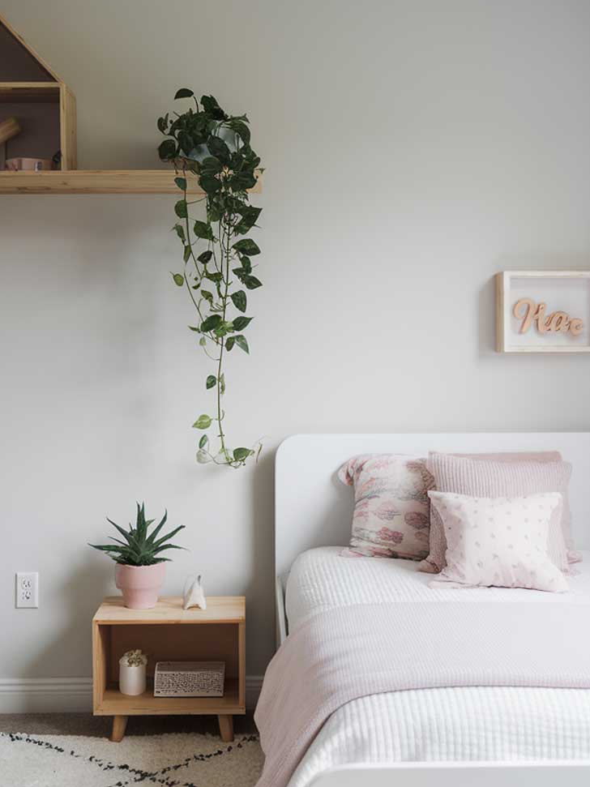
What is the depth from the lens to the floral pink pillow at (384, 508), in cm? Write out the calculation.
Edges: (384, 454), (384, 557)
Physical span parallel to the image plane ≈ 30.9 cm
Span in the image = 557 − 454 = 103 px
Focal length ≈ 830 px
Distance from the camera = focal length × physical span ÷ span in the image = 830 × 30.9 ÷ 103 = 249.0 cm
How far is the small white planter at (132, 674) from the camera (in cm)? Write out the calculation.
Edges: (132, 657), (132, 697)
Physical span parallel to the image plane ≈ 12.2 cm
Span in the image = 697 − 657 = 40 px
Distance from the camera = focal length × physical span ÷ span in the image = 830 × 12.2 ÷ 40 = 253.2 cm
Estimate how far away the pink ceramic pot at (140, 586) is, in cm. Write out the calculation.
Edges: (115, 572), (165, 572)
Physical span parallel to the image plane ≈ 15.1 cm
Span in the image = 165 − 115 = 50 px
Distance from the camera = focal length × physical span ÷ span in the image = 830 × 15.1 ÷ 50 = 250.7 cm
